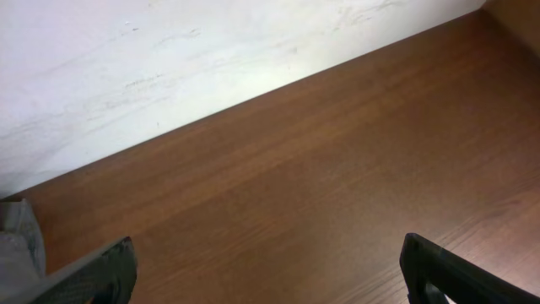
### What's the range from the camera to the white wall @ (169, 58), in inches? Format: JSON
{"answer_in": 14.3}

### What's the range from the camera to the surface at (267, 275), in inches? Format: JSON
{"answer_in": 16.6}

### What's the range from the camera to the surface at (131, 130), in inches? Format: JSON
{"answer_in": 17.7}

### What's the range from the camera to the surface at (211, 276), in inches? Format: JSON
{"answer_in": 16.3}

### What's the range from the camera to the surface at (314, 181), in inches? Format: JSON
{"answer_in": 19.4}

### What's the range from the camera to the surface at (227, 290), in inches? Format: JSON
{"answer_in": 16.1}

